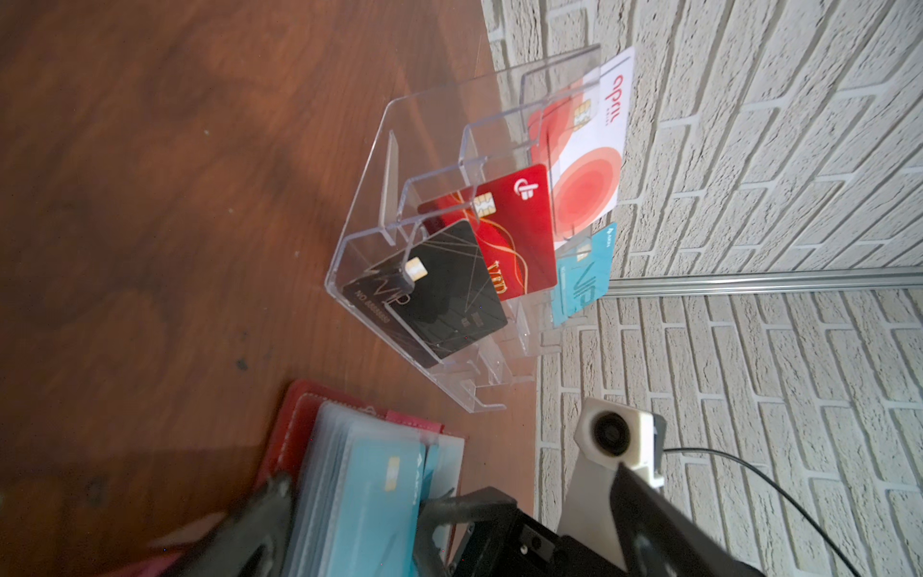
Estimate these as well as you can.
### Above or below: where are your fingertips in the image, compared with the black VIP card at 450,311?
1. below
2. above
1

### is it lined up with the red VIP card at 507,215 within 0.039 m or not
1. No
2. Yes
1

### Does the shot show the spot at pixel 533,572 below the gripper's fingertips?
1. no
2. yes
2

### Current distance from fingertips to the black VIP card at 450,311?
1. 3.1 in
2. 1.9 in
1

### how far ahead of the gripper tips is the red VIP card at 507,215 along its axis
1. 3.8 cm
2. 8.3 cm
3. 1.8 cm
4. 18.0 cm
2

